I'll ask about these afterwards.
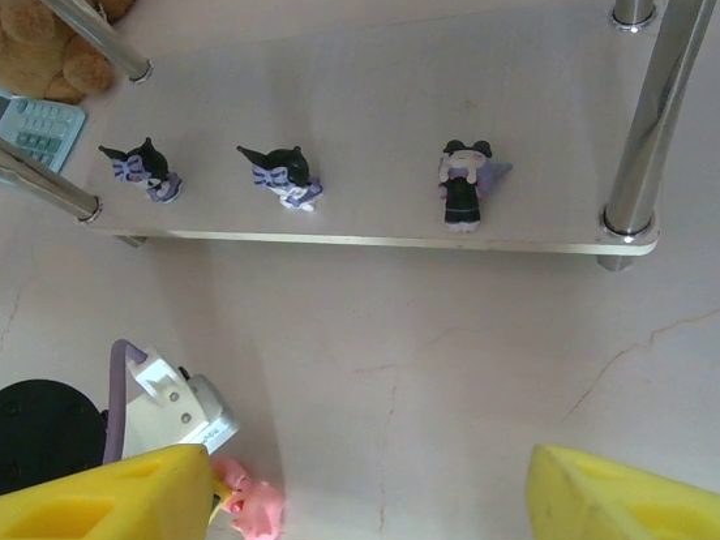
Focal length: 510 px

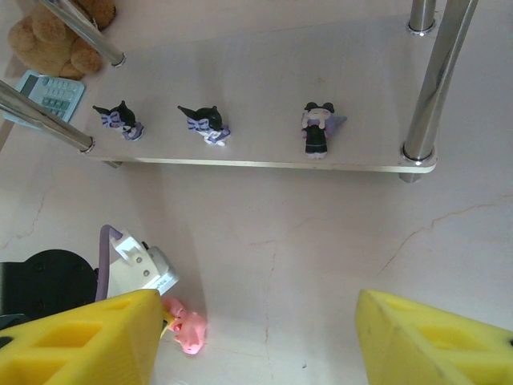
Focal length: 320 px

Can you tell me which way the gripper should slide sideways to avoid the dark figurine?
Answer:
Right
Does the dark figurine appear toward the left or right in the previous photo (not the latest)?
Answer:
Left
